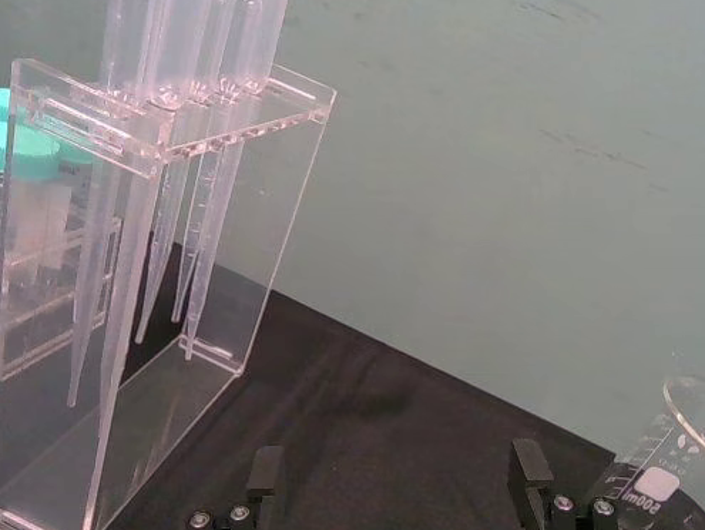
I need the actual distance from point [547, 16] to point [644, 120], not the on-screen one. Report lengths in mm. about 167 millimetres
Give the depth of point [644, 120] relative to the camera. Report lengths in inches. about 25.5 inches
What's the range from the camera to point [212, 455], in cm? about 30.4 centimetres
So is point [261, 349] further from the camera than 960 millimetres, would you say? no
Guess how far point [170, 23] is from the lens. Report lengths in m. about 0.166 metres
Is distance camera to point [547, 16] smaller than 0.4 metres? no
